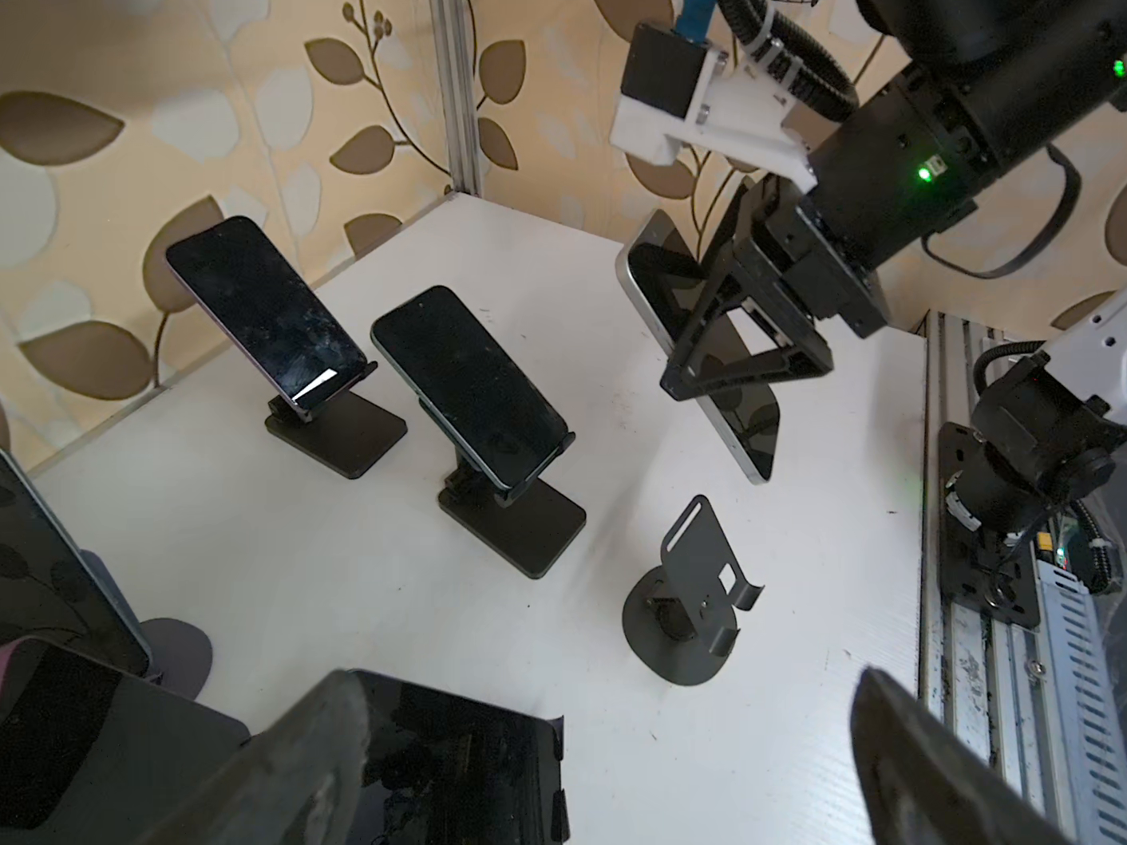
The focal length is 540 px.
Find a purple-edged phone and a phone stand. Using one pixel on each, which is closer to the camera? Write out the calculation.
Purple-edged phone: pixel (83, 750), depth ~ 19.0 cm
Phone stand: pixel (669, 633), depth ~ 39.4 cm
Compare the depths: 19.0 < 39.4
Answer: purple-edged phone
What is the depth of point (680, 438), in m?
0.530
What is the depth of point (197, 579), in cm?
40.1
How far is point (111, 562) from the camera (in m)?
0.405
